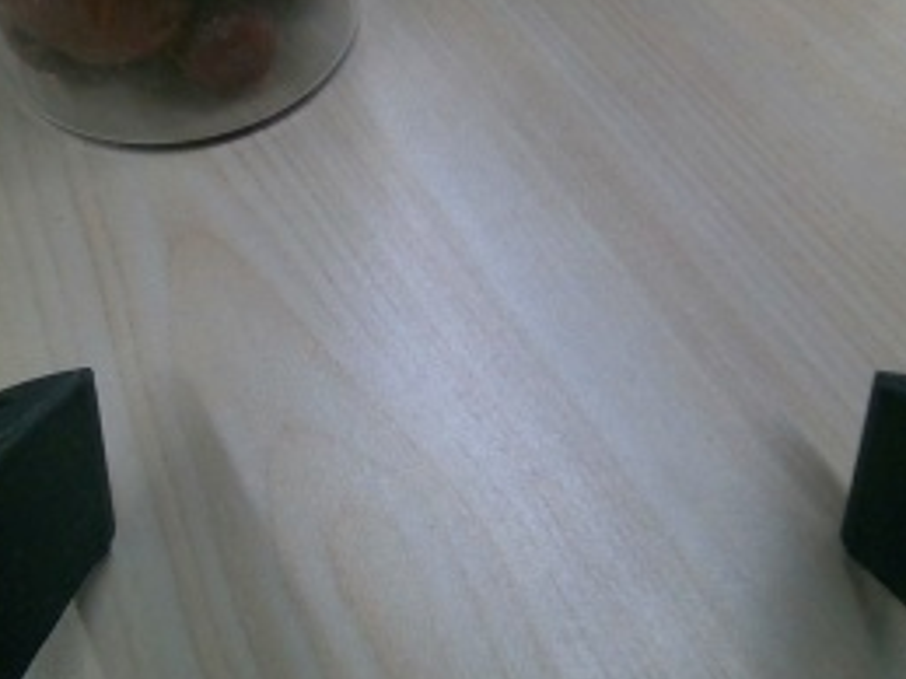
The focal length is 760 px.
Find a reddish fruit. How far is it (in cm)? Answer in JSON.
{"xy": [225, 57], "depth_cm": 11.5}
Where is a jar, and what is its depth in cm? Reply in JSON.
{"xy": [166, 33], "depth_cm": 10.9}
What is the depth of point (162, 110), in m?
0.12
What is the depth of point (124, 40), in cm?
10.8
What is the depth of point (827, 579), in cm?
9.3
